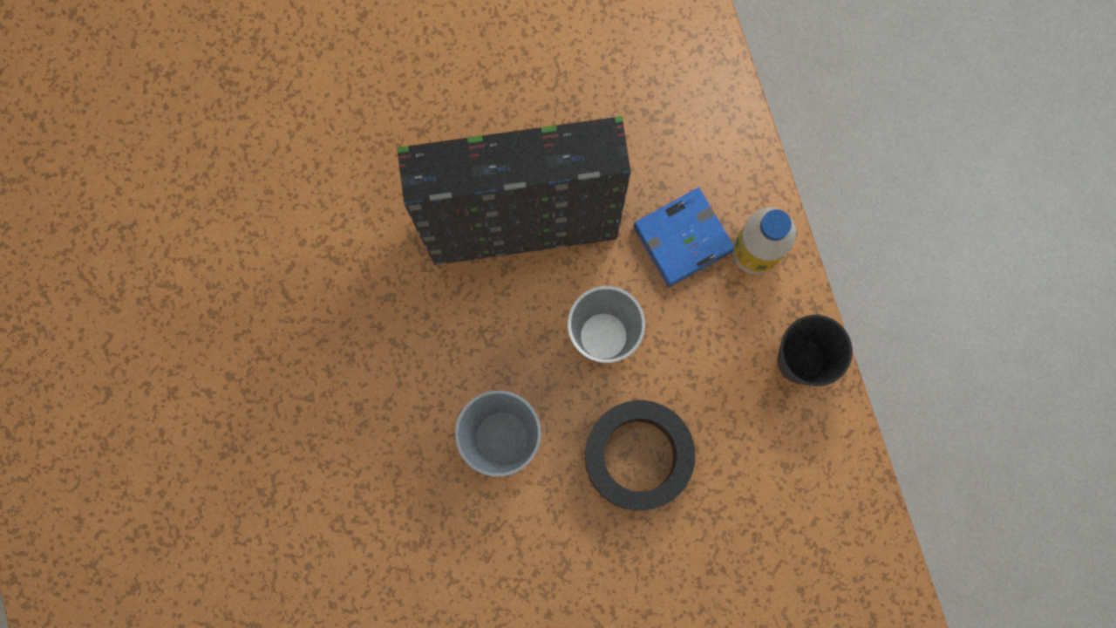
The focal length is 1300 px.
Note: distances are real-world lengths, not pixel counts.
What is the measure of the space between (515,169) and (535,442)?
1.020 feet

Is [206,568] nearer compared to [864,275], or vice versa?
[206,568]

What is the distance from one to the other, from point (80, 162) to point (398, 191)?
357 mm

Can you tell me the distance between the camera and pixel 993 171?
2.19m

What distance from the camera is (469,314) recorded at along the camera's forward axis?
4.700ft

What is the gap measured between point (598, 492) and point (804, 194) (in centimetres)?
95.1

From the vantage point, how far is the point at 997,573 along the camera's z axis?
2.08 metres

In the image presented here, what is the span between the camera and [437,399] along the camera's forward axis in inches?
55.83

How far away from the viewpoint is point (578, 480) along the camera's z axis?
140.5 centimetres

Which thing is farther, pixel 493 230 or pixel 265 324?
pixel 265 324

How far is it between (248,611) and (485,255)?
0.46 metres

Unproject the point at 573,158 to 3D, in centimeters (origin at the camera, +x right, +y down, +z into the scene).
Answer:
(1.4, -13.9, 116.4)

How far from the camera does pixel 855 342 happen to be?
2.14 metres

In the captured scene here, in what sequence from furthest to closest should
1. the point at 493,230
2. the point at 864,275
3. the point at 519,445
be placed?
the point at 864,275
the point at 519,445
the point at 493,230

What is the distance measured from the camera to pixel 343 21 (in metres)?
1.48

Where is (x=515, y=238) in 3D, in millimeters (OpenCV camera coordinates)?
(-44, -79, 1364)

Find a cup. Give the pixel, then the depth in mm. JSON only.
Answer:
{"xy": [498, 433], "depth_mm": 1409}

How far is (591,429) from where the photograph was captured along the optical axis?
4.636 ft
